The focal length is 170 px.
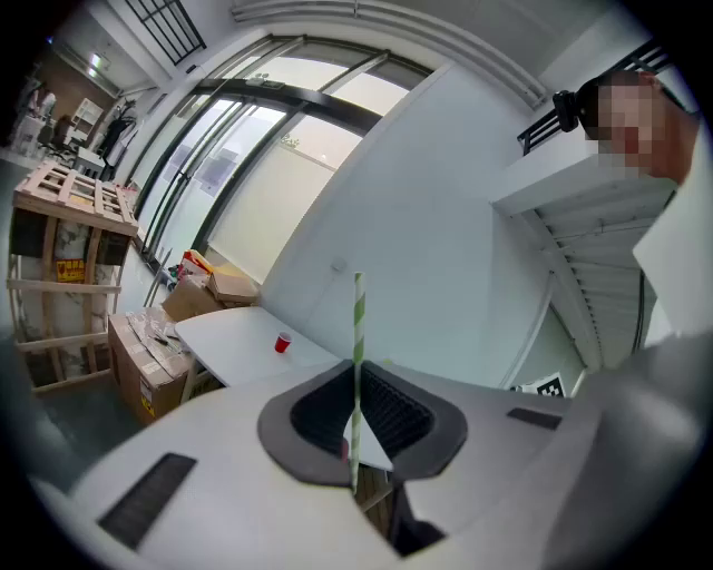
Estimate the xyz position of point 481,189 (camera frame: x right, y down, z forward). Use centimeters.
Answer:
(106.2, -80.0, 111.9)

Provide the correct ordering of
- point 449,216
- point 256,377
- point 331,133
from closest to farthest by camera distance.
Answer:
point 256,377 → point 449,216 → point 331,133

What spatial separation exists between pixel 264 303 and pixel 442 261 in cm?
124.4

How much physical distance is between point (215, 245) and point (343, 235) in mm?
1236

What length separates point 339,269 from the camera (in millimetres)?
1051

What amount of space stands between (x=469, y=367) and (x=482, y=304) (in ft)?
1.795

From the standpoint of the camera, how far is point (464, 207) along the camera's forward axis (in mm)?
1110

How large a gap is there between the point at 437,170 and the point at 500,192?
0.696 metres

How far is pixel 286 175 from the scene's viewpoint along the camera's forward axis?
1.290 m

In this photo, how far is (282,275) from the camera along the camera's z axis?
3.335 feet

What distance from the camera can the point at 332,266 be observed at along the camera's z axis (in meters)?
1.050

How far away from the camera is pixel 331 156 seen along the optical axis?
1349mm

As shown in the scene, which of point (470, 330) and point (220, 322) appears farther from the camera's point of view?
point (470, 330)

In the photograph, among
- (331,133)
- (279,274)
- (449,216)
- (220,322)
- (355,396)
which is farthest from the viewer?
(331,133)

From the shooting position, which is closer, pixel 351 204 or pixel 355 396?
pixel 355 396

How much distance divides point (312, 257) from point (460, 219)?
43.99 inches

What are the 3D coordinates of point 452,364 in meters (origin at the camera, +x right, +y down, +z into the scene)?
(0.765, 0.641, 1.153)

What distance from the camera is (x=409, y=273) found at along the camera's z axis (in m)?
1.091

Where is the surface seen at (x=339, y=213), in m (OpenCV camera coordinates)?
(-0.111, -0.461, 1.040)

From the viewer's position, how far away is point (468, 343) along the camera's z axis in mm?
1157

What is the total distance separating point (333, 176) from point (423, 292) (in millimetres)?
1000

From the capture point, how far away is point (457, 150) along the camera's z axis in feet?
3.570
